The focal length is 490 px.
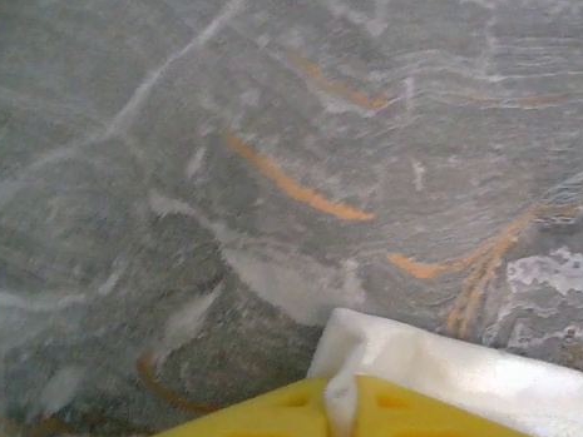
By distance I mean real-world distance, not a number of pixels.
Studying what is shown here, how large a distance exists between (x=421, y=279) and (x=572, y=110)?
0.170ft

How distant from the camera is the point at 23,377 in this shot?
0.270 ft

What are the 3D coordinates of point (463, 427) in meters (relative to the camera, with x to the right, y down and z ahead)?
(0.024, 0.030, 0.068)

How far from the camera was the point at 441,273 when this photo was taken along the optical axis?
9.8cm

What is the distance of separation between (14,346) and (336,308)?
54 mm

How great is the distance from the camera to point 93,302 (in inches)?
3.32

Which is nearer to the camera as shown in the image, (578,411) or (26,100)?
(26,100)

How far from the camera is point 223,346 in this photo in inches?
3.51

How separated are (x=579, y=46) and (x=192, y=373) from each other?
0.349ft

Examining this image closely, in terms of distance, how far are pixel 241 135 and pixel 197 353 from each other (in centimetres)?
3.9

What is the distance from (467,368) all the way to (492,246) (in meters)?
0.026

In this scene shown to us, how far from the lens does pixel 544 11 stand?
0.334ft

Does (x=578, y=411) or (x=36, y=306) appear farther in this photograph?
(x=578, y=411)

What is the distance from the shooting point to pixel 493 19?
9.9cm

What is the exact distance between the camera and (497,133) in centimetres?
10.0

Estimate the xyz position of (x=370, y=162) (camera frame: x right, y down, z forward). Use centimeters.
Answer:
(1.5, -1.1, 9.4)

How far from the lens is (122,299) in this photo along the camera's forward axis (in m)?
0.085

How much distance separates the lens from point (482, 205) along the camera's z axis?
0.100 m

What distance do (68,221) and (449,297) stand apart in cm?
7.2

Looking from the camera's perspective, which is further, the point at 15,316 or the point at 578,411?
the point at 578,411

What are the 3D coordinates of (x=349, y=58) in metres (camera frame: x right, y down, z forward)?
(0.011, -0.030, 0.093)
